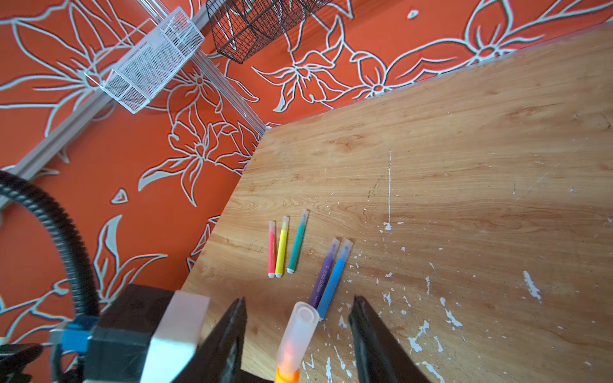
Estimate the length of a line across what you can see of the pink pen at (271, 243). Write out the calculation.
Physical size ≈ 13.4 cm
Edge pixels: (271, 278), (272, 221)
Size in the image = √((272 - 271)² + (278 - 221)²) = 57 px
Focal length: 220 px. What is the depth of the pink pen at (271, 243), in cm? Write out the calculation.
Depth = focal length × physical size / size in the image = 220 × 13.4 / 57 = 51.7 cm
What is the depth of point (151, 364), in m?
0.100
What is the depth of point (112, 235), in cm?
56.6
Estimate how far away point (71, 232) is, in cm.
11.4
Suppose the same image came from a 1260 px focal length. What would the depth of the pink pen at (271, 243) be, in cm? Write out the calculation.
Depth = focal length × physical size / size in the image = 1260 × 13.4 / 57 = 296.2 cm
